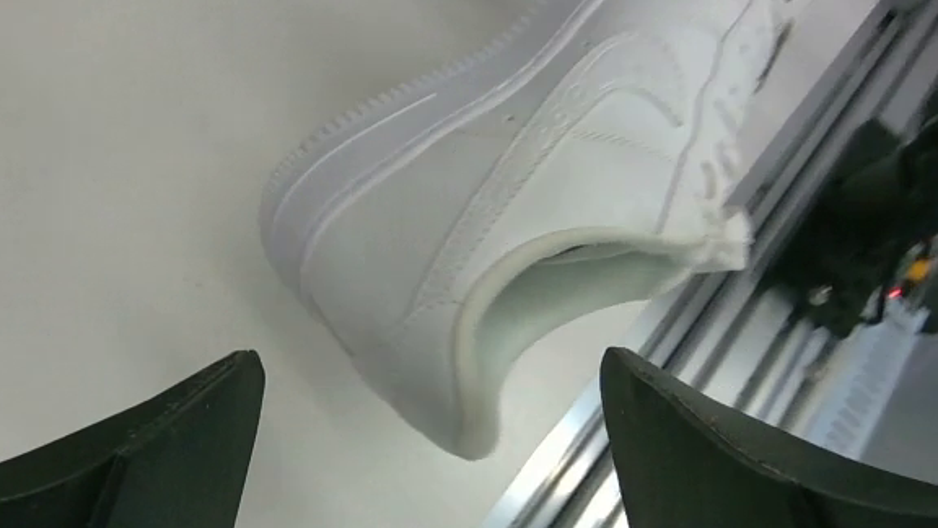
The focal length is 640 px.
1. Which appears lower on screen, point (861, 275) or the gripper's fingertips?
the gripper's fingertips
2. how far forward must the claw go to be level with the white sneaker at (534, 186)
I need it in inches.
2.7 inches
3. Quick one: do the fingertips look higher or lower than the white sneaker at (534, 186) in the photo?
lower
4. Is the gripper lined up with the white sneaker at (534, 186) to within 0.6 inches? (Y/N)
N
